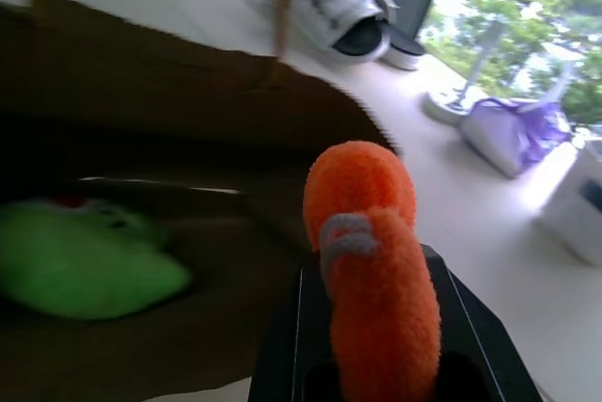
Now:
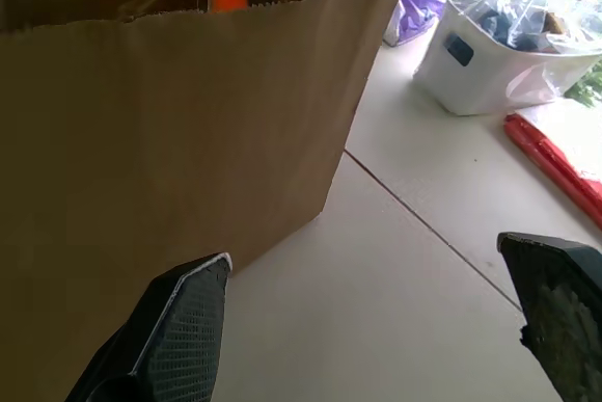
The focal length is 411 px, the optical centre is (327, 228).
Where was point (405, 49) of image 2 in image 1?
[523, 180]
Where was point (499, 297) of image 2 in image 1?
out of view
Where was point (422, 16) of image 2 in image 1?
[544, 147]
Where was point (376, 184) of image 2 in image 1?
hidden
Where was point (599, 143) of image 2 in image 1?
out of view
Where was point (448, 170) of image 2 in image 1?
[587, 337]
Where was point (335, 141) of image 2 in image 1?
hidden
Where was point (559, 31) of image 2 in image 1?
out of view
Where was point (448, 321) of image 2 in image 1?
out of view
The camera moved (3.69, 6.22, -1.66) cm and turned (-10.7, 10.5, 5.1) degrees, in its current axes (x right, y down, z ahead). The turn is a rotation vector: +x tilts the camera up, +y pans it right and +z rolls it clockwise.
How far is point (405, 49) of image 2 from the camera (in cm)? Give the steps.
Match in image 1: (523, 180)
Lens distortion: small
Without the rotation = (523, 180) rotated by (10.7, -10.5, -5.1) degrees = (435, 92)
Parallax in y = 92 − 49 = 43 px
Pixels from centre = 92 − 228 = -136 px
Depth = (focal length × move down − pixels from centre × move ahead) ÷ parallax = (411 × 6.22 − (-136) × (-1.66)) ÷ 43 = (2556.42 − 225.76) ÷ 43 = 2330.66 ÷ 43 = 54.2 cm
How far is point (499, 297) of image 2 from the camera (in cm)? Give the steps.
Match in image 1: out of view, so can't triangulate
Depth ≈ 31.9 cm
